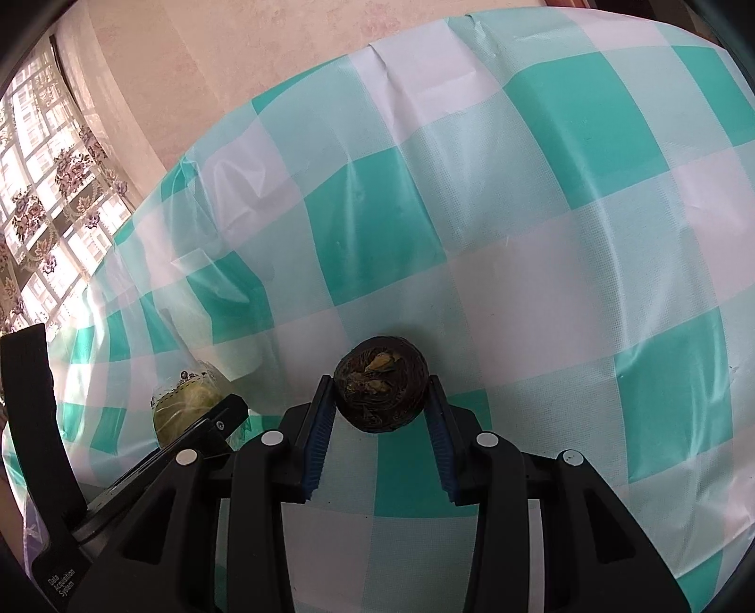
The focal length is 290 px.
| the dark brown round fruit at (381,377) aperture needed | 1.4 inches. |
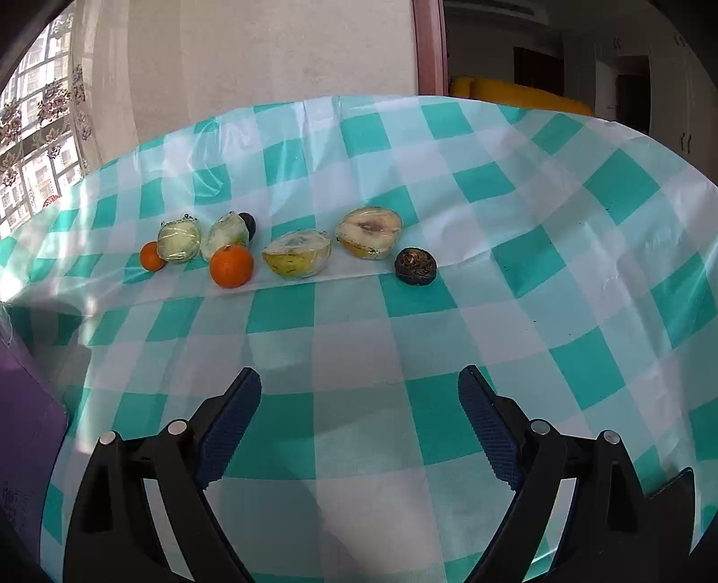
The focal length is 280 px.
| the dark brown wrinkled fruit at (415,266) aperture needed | 1.4 inches. |
